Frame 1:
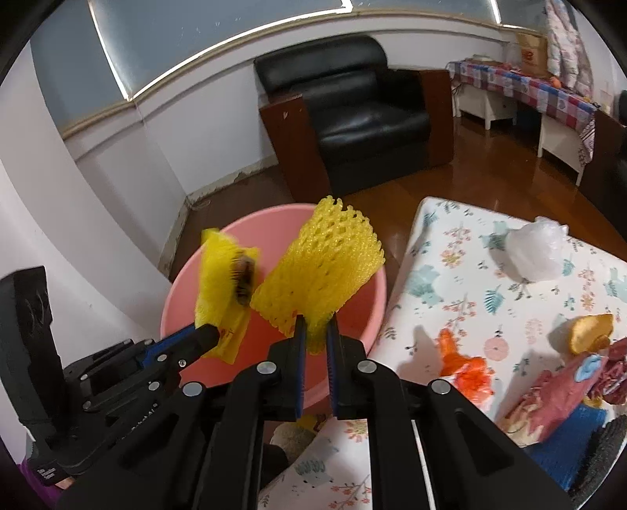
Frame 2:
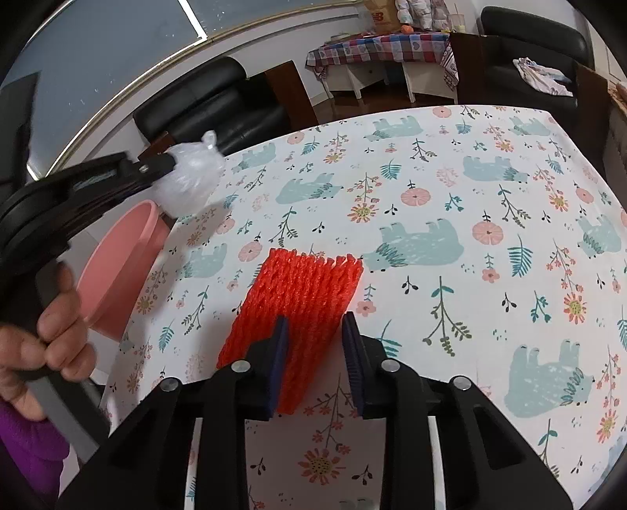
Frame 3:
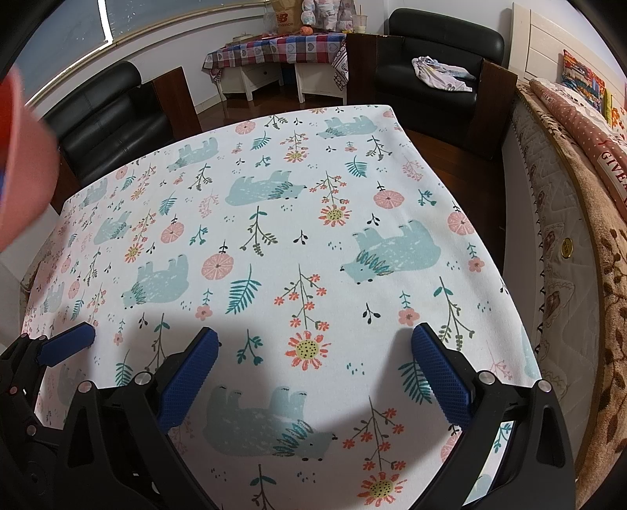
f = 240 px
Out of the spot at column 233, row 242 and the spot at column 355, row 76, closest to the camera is the spot at column 233, row 242.
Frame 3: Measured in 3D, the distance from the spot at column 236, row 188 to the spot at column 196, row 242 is 6 centimeters.
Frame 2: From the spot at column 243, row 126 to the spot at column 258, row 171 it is 99 centimeters.
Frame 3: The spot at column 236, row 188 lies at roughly 19 centimeters from the camera.
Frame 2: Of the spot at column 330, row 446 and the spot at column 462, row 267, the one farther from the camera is the spot at column 462, row 267.
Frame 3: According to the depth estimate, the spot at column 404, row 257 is 14 centimeters from the camera.
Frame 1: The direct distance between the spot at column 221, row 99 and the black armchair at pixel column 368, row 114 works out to 99 centimeters.
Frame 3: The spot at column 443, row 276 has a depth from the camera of 13 centimeters.
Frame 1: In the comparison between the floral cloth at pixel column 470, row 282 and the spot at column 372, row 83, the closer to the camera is the floral cloth at pixel column 470, row 282.
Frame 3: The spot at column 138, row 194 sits 21 centimeters from the camera.
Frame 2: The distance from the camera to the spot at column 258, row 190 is 25 centimeters.
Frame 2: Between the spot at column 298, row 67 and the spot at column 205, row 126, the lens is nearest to the spot at column 205, row 126.
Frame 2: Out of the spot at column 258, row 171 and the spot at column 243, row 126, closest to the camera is the spot at column 258, row 171.
